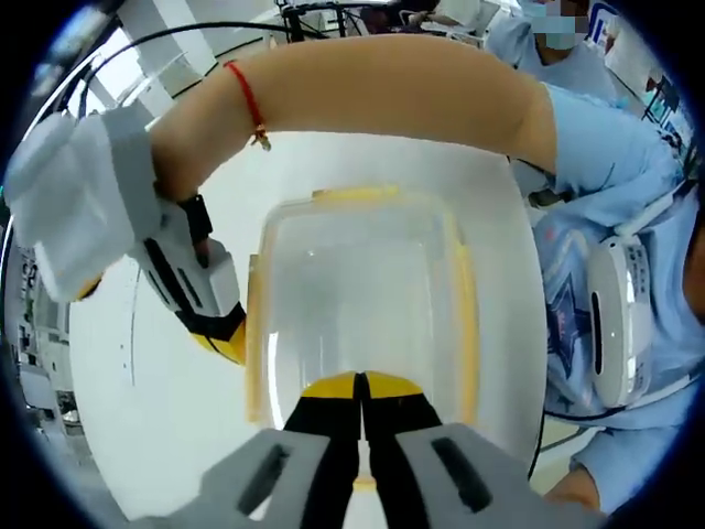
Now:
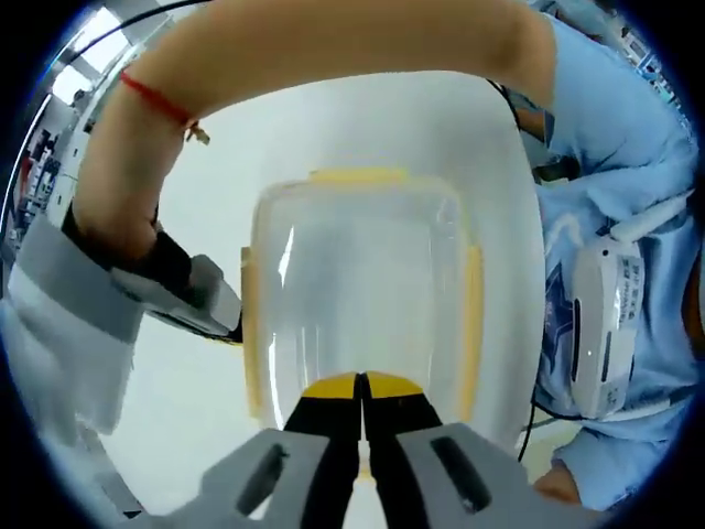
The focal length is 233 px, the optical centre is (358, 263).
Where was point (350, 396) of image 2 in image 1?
on the gripper
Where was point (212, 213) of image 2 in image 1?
hidden
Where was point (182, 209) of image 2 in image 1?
hidden
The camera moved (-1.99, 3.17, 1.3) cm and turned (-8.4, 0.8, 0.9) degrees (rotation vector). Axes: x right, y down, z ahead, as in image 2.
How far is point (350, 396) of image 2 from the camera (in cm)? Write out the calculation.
Match in image 1: it moves with the camera, so can't triangulate
Depth ≈ 8.2 cm
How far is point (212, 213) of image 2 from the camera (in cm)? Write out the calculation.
Match in image 1: hidden, so can't triangulate
Depth ≈ 22.3 cm
